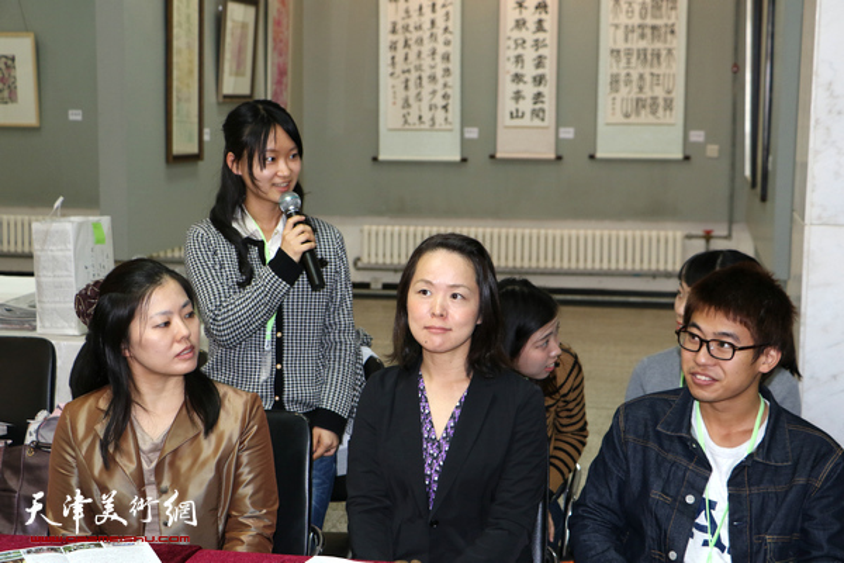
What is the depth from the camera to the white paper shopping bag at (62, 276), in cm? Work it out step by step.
Edge pixels: (73, 216), (73, 335)
Actual size across the line of sight ≈ 39.5 cm
Apparent size = 335 - 216 = 119 px
Focal length ≈ 920 px
Depth = focal length · actual size / apparent size = 920 · 39.5 / 119 = 305.4 cm
